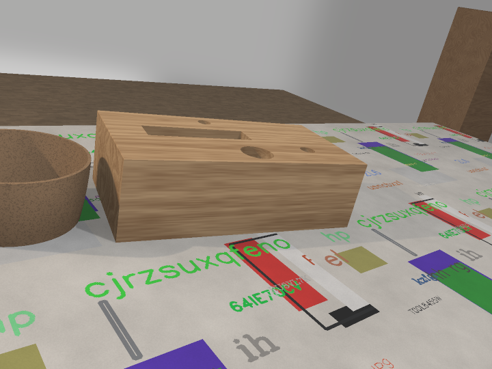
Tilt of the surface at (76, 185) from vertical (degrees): 4°
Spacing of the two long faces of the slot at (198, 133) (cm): 2.4 centimeters
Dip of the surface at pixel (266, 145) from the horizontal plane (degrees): 1°
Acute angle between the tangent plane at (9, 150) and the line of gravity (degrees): 5°
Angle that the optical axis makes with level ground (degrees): 22°
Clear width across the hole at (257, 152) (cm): 2.8 centimeters
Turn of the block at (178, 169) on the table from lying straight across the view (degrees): 26°
